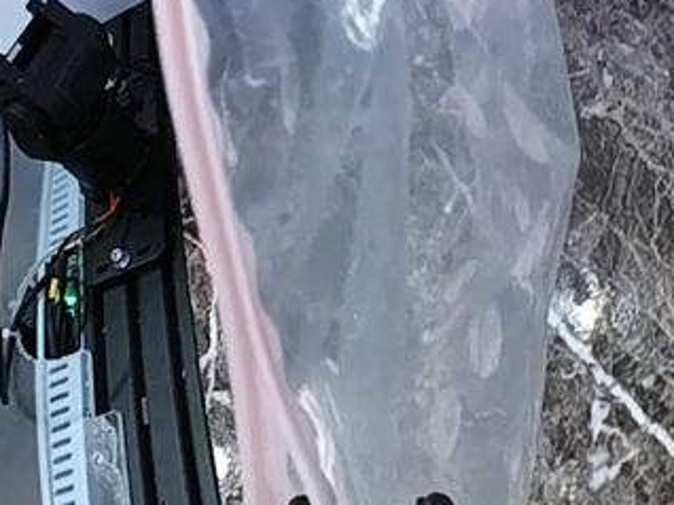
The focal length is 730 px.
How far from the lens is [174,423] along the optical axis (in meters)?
0.416

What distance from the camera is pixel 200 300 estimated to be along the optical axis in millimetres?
455

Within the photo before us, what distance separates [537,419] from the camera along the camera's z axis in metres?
0.340

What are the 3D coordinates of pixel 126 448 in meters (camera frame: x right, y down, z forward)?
(-0.128, 0.121, 0.422)

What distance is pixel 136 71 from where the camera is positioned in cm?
59.5

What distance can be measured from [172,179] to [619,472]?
0.358 metres

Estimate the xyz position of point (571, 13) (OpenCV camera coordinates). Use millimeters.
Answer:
(158, -159, 453)

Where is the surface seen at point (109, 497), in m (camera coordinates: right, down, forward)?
(-0.136, 0.149, 0.406)

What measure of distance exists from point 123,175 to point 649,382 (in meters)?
0.375

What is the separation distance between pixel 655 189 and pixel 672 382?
11.1cm

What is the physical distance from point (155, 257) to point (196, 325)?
0.203ft

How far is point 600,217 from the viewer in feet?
1.240

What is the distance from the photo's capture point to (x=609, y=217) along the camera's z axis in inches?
14.80

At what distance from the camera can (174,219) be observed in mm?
498

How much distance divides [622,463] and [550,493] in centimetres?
3.6

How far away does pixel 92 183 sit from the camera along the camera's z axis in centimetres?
51.0

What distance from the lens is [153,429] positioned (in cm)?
42.0
